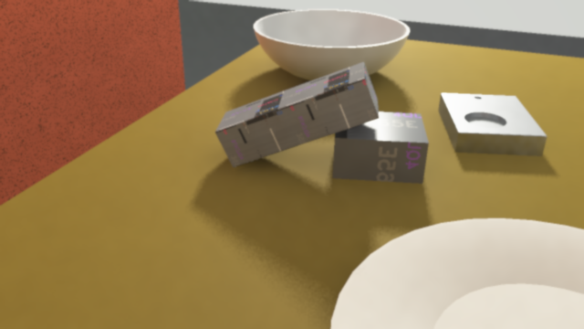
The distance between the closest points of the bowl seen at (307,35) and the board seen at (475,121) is 76mm.
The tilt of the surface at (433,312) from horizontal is 20°.
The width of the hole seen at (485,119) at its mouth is 36mm.
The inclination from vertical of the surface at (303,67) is 38°.
